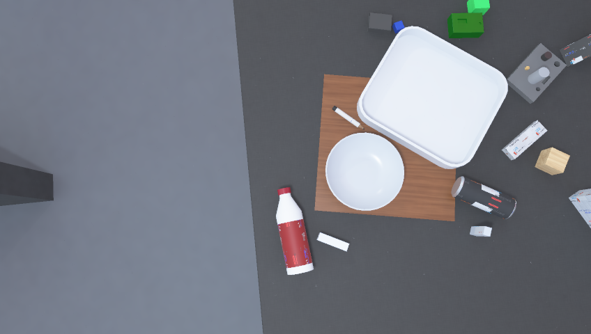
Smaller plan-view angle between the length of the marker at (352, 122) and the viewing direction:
58°
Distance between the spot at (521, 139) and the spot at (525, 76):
6 inches
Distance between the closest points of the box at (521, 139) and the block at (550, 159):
1 inch
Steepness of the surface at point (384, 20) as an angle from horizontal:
0°
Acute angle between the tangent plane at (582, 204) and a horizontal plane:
90°
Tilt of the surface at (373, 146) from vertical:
49°
